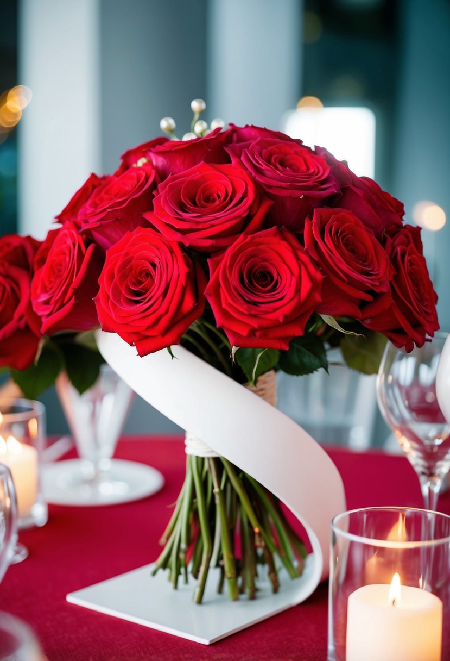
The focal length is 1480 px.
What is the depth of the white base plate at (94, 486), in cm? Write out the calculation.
Edges: (42, 482), (164, 482)
Real span ≈ 15.6 cm
Span in pixels = 164 - 42 = 122 px
Distance = focal length * real span / span in pixels = 1480 * 15.6 / 122 = 189.2 cm
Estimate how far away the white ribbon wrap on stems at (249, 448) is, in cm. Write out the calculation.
Edges: (97, 330), (327, 564)
Real span ≈ 30.4 cm
Span in pixels = sqrt((327 - 97)^2 + (564 - 330)^2) = 328 px
Distance = focal length * real span / span in pixels = 1480 * 30.4 / 328 = 137.2 cm
